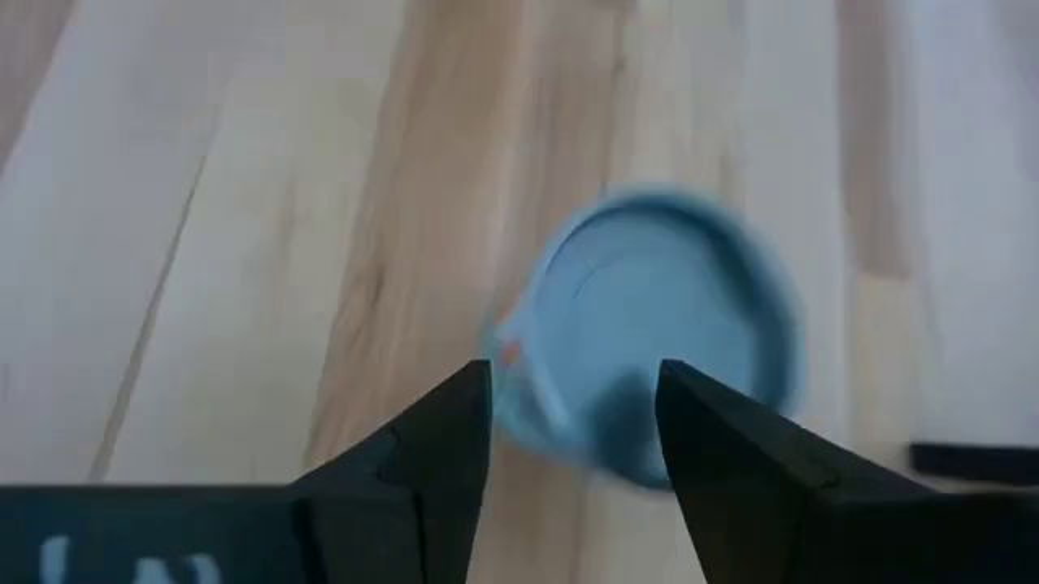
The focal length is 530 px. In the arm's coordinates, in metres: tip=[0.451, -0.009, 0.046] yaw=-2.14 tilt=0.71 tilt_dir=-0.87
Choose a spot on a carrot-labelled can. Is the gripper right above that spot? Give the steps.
Carrot-labelled can: pixel (666, 326)
Where the gripper would land: (576, 386)
Gap right in the image ~ 0.016 m
Gap up in the image ~ 0.012 m
Image right, in the arm's axes = (cos(yaw), sin(yaw)) = (cos(-2.14), sin(-2.14)) = (-0.539, -0.842)
Image up, in the arm's axes = (-sin(yaw), cos(yaw)) = (0.842, -0.539)
Move = gap right * image right + gap up * image up = 0.016 * (-0.539, -0.842) + 0.012 * (0.842, -0.539) = (0.001, -0.020) m
Target = tip + move = (0.451, -0.009) + (0.001, -0.020) = (0.452, -0.029) m
Length of the move = sqrt(0.001**2 + (-0.020)**2) = 0.02002 m
Lined up (within 0.02 m)? 0.02002 >= 0.02, so no
